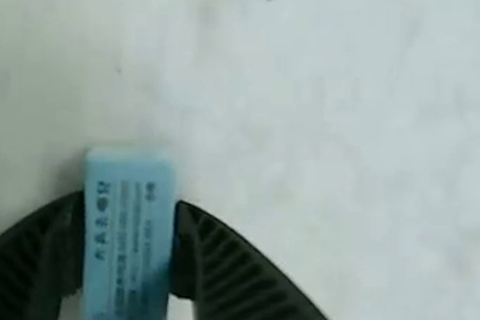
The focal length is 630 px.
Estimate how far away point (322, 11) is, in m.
0.13
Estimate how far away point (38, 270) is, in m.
0.11
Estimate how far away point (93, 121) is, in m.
0.13
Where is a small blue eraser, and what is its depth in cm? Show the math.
Position in the image: (128, 298)
Edges: (83, 298), (167, 302)
Apparent size = √((167 - 83)² + (302 - 298)²) = 84 px
True size ≈ 1.6 cm
Depth = focal length × true size / apparent size = 630 × 1.6 / 84 = 12.0 cm
